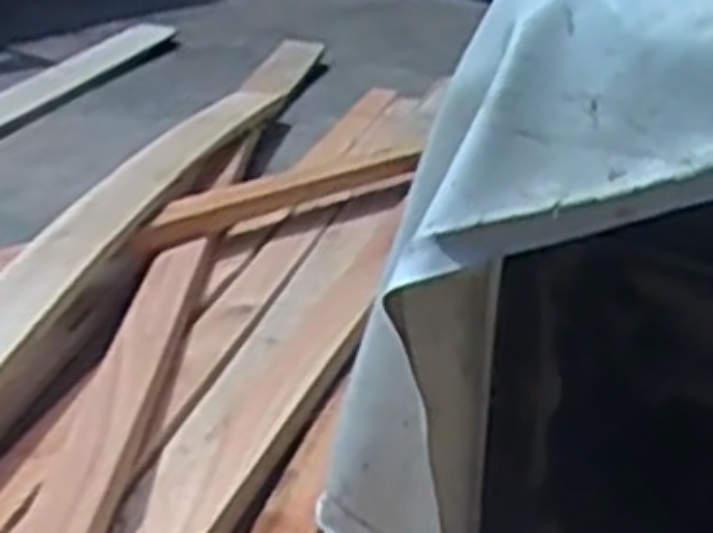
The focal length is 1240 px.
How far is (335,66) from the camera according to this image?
2.734 m

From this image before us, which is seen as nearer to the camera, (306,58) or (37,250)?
(37,250)

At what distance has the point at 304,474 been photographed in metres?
1.163

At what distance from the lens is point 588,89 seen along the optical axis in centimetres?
73.4

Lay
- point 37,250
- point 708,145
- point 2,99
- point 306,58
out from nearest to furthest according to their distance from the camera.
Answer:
1. point 708,145
2. point 37,250
3. point 2,99
4. point 306,58

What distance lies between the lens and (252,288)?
155.4 centimetres

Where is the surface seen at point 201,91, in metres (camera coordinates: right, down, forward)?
(-0.308, -0.349, 2.503)

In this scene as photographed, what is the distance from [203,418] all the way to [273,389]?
7.6 centimetres

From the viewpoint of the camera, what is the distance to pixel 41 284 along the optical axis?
136.0cm

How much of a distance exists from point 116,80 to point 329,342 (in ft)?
4.104

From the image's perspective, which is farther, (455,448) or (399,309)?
(455,448)

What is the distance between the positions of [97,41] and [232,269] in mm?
1074

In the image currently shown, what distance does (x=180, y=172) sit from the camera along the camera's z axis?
68.89 inches

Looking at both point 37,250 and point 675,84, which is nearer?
point 675,84

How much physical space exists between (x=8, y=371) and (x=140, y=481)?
0.602 feet

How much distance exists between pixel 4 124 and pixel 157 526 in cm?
123.9

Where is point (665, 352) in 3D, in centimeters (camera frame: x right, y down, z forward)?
(24.9, 6.9, 98.3)

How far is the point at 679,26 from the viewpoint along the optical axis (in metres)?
0.729

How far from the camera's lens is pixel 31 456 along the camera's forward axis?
3.814ft

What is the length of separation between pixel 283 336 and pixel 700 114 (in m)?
0.780

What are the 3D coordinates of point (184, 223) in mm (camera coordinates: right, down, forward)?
(-222, -56, 1621)

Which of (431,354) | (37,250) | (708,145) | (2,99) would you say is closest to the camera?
(708,145)

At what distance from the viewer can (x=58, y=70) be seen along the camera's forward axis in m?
2.405
